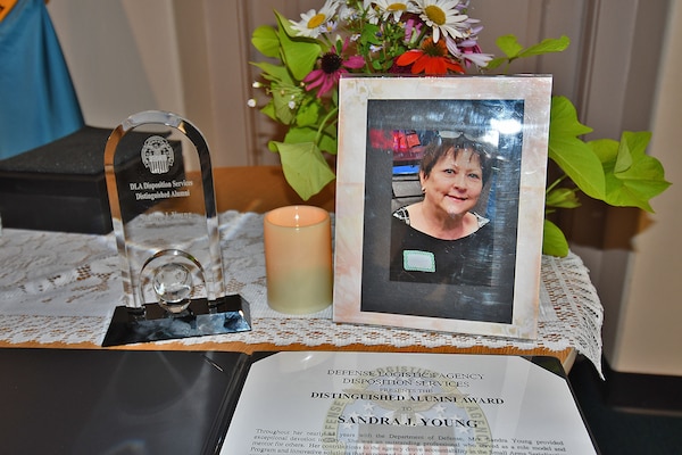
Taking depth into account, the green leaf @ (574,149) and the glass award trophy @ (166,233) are 43.6 cm apart.
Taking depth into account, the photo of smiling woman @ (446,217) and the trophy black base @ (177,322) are 29.9 cm apart.
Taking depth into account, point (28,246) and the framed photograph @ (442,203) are 57.3 cm apart.
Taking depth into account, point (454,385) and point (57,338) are 41.3 cm apart.
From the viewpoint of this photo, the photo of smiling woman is 93.2 cm away.
